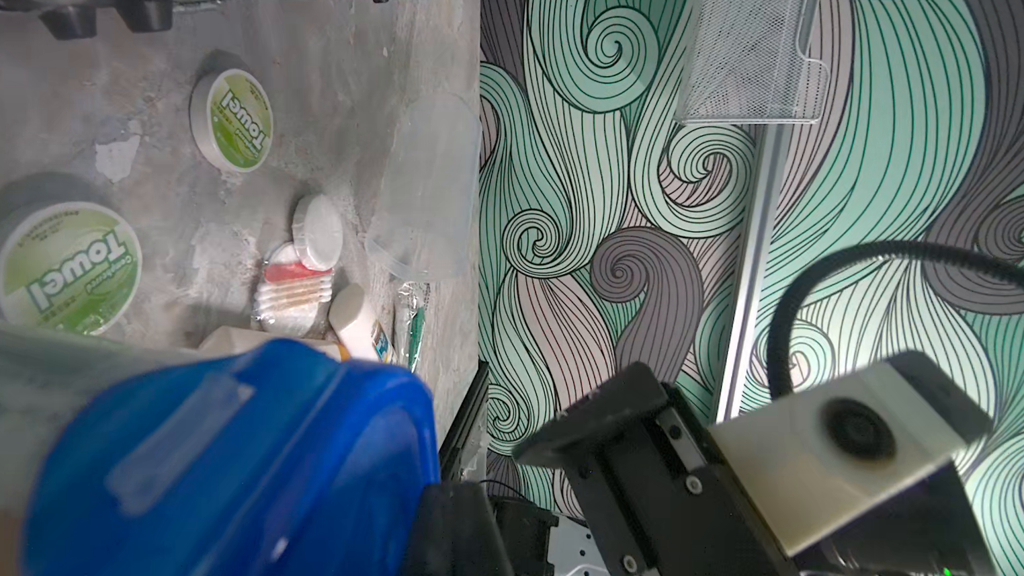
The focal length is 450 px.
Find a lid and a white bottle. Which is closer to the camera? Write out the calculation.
Lid: pixel (318, 226), depth ≈ 27.8 cm
White bottle: pixel (355, 324), depth ≈ 31.2 cm
Depths: 27.8 < 31.2
Answer: lid
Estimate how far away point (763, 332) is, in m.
0.713
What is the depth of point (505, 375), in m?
0.863
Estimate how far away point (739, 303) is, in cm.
70.4
